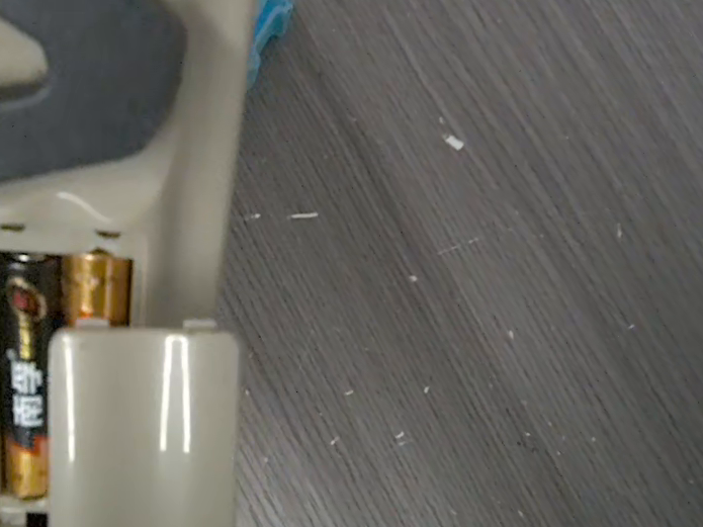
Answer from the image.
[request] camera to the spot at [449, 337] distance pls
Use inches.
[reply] approximately 10.0 inches
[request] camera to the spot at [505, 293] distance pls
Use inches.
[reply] approximately 10.2 inches
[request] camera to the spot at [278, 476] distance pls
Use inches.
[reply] approximately 9.3 inches
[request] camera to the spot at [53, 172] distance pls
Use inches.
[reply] approximately 3.0 inches
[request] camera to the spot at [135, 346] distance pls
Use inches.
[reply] approximately 2.9 inches
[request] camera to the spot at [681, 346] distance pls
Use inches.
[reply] approximately 10.7 inches
